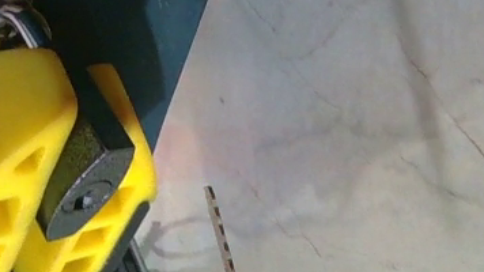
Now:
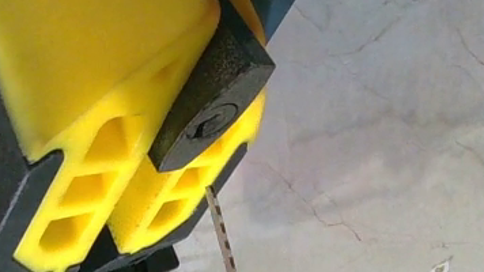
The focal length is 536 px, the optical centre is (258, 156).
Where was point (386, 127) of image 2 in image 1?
[337, 137]
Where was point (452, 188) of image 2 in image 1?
[398, 205]
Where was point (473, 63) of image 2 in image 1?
[413, 71]
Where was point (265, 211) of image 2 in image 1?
[237, 218]
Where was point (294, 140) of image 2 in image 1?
[257, 147]
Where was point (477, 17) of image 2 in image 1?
[415, 21]
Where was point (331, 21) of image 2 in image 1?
[283, 22]
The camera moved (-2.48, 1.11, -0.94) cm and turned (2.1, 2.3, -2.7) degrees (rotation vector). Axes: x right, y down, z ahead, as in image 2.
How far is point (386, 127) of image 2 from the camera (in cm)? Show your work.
Match in image 1: (337, 137)
Lens distortion: small
With the camera's turn undone = (337, 137) rotated by (-2.1, -2.3, 2.7) degrees = (315, 160)
Disparity in x = 315 - 386 = -71 px
Pixels from centre = 315 - 258 = 57 px
Depth = (focal length · move right - pixels from centre · move ahead) / disparity = (536 · (-2.48) - 57 · (-0.94)) / (-71) = (-1329.28 - (-53.58)) / (-71) = -1275.7 / (-71) = 18.0 cm
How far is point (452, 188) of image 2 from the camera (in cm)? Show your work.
Match in image 1: (398, 205)
Lens distortion: small
With the camera's turn undone = (398, 205) rotated by (-2.1, -2.3, 2.7) degrees = (373, 230)
Disparity in x = 373 - 452 = -79 px
Pixels from centre = 373 - 258 = 115 px
Depth = (focal length · move right - pixels from centre · move ahead) / disparity = (536 · (-2.48) - 115 · (-0.94)) / (-79) = (-1329.28 - (-108.1)) / (-79) = -1221.18 / (-79) = 15.5 cm
